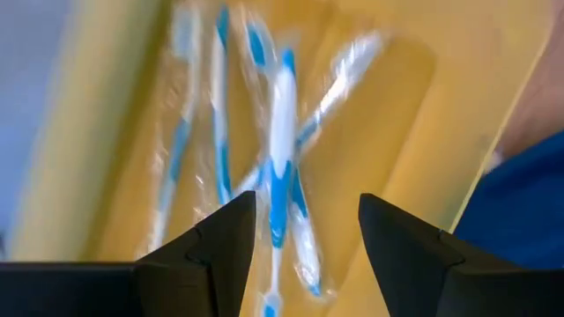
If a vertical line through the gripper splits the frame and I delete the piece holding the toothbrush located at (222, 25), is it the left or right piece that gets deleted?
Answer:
left
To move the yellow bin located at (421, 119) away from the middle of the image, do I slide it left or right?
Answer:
right
